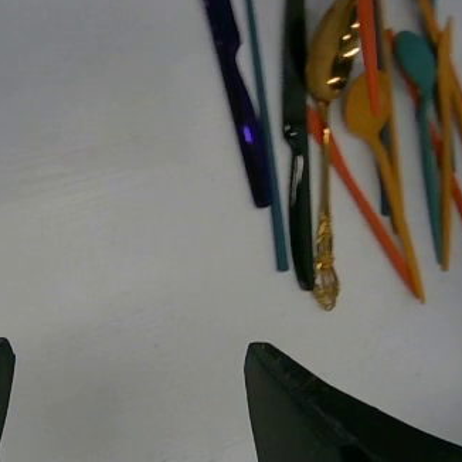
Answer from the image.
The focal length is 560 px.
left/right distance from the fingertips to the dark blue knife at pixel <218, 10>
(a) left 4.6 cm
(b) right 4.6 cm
(b) right 4.6 cm
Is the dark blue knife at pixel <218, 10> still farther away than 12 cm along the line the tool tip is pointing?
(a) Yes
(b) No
(a) Yes
